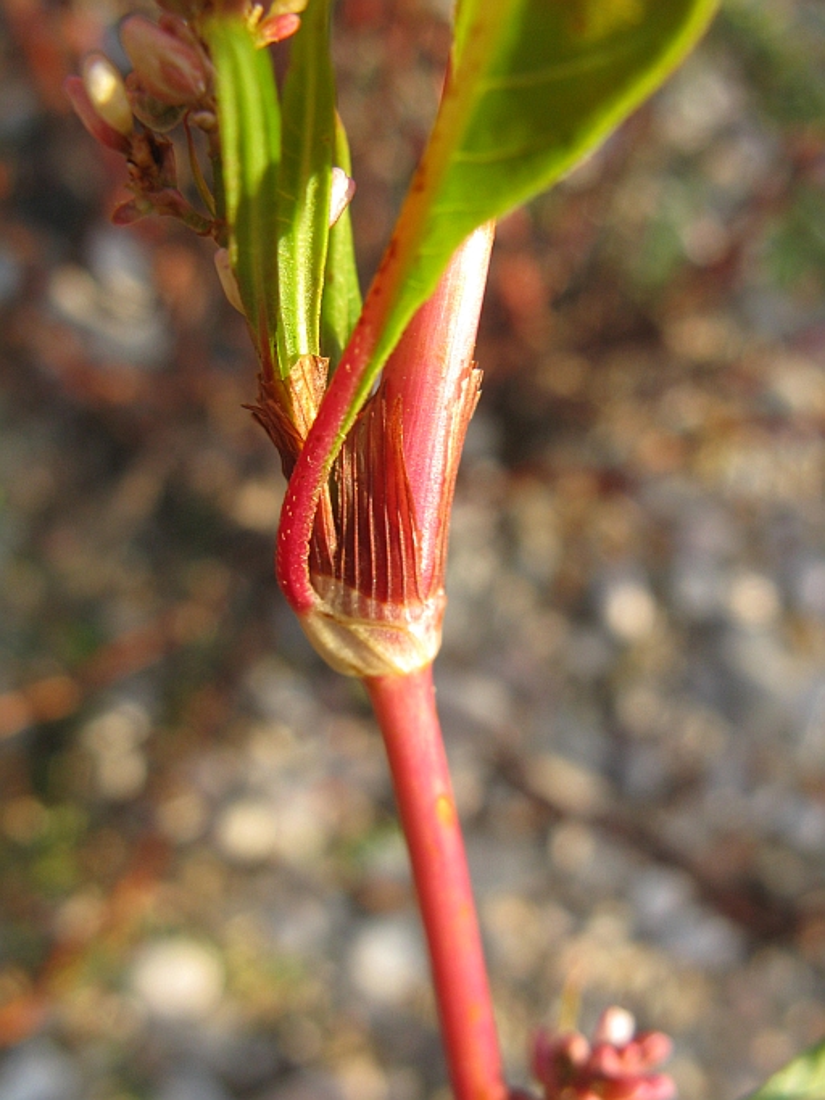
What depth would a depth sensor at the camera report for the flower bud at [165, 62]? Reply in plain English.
The estimated depth of the flower bud at [165, 62] from the camera is 2.0in.
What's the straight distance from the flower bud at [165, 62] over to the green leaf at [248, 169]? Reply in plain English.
The 3D distance between the flower bud at [165, 62] and the green leaf at [248, 169] comes to 0.2in.
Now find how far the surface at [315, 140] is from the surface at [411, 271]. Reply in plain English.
A straight line from the surface at [411, 271] to the surface at [315, 140] would be 0.3in long.
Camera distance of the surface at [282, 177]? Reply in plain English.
The camera is separated from the surface at [282, 177] by 2.0in.
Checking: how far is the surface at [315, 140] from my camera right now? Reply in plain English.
The z-distance from the camera to the surface at [315, 140] is 2.1in.
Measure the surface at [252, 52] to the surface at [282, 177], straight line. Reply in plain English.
The Euclidean distance from the surface at [252, 52] to the surface at [282, 177] measures 0.2in.
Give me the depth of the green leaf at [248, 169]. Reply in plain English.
The z-distance from the camera to the green leaf at [248, 169] is 2.0in.
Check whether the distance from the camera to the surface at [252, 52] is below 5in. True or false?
true
